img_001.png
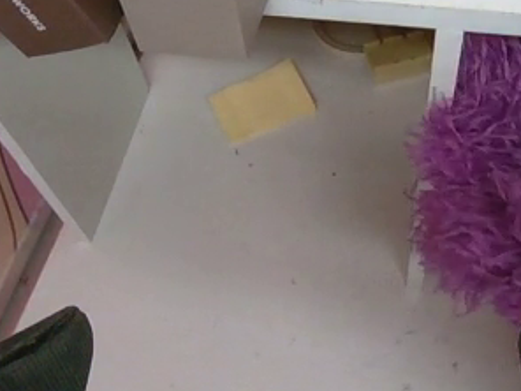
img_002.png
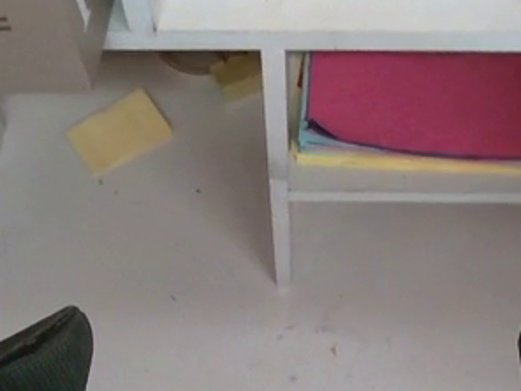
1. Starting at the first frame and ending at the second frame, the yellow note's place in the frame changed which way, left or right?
left
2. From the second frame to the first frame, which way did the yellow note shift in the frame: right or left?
right
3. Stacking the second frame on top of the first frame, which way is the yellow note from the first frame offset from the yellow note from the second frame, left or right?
right
